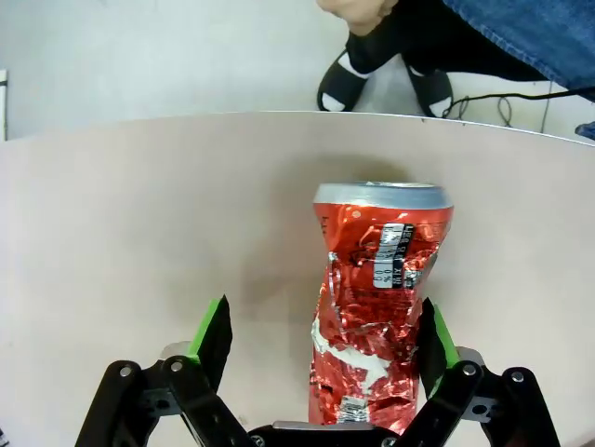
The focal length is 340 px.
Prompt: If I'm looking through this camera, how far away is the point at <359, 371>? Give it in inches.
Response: 4.7 inches

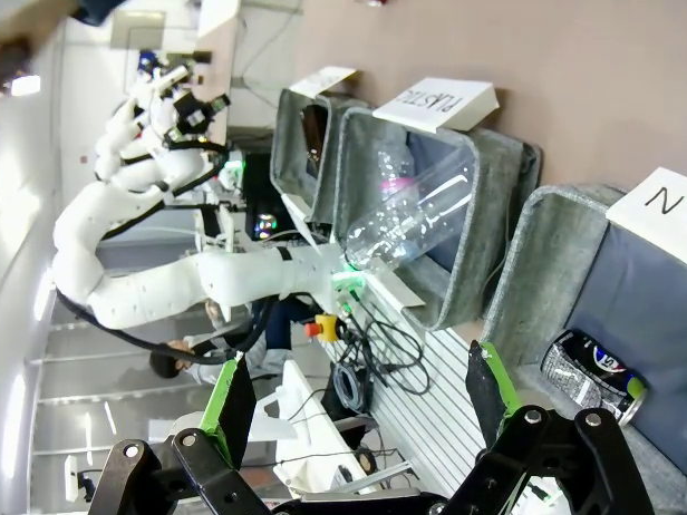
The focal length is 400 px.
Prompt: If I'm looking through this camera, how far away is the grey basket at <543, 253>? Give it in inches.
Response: 13.4 inches

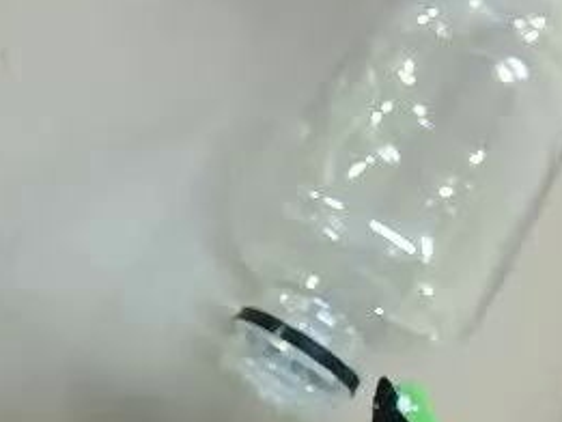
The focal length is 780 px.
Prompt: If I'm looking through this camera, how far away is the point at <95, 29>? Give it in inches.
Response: 9.3 inches

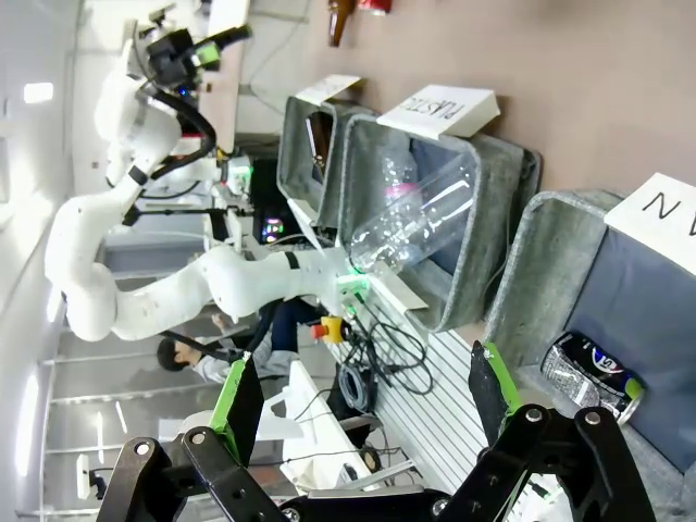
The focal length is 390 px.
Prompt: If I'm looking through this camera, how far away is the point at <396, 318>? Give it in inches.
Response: 33.9 inches

